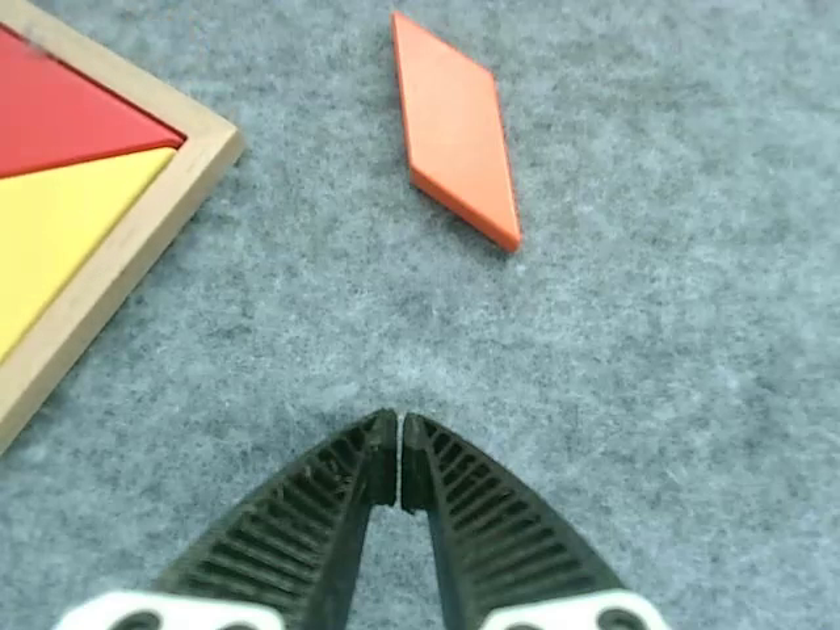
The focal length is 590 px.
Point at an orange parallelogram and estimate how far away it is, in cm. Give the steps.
Position in the image: (456, 127)
Edge pixels: (404, 140), (501, 122)
Span in the image = sqrt((501 - 404)**2 + (140 - 122)**2) = 99 px
Actual span ~ 2.6 cm
Distance from the camera = focal length * actual span / span in the image = 590 * 2.6 / 99 = 15.5 cm
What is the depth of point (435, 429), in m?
0.122
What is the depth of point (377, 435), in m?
0.116
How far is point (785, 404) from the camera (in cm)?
14.2
